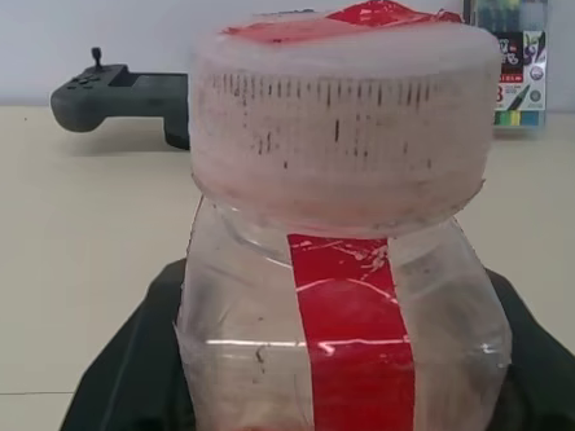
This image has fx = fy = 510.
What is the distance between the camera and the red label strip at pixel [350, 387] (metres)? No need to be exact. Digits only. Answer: 0.06
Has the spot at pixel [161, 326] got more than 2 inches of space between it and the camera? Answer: yep
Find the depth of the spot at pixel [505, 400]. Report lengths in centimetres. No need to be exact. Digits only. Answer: 6
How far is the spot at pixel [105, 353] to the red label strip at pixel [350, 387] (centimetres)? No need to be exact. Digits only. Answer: 3
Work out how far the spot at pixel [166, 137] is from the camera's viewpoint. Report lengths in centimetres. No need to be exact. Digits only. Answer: 43
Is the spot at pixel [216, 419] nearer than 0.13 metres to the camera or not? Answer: yep
